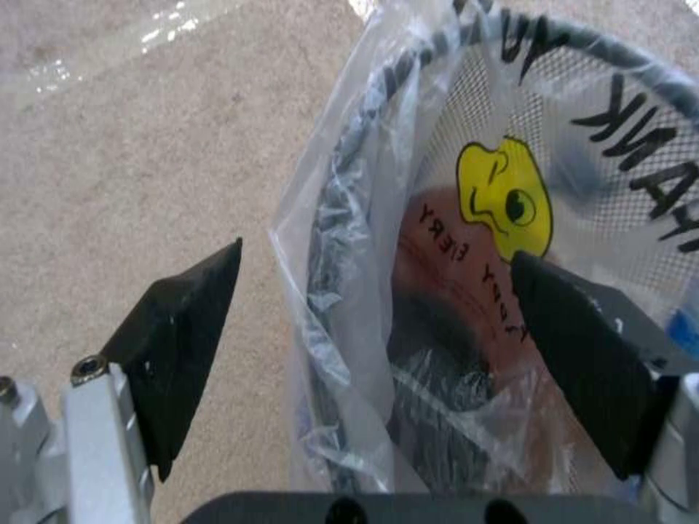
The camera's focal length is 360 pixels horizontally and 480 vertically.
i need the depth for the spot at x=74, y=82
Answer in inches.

About 16.7 in

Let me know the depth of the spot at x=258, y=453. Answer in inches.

About 13.3 in

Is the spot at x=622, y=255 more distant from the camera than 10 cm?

Yep

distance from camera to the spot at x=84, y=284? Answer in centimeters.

About 35.5 cm

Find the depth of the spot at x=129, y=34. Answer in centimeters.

About 45.6 cm

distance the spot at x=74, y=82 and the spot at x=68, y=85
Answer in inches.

About 0.3 in

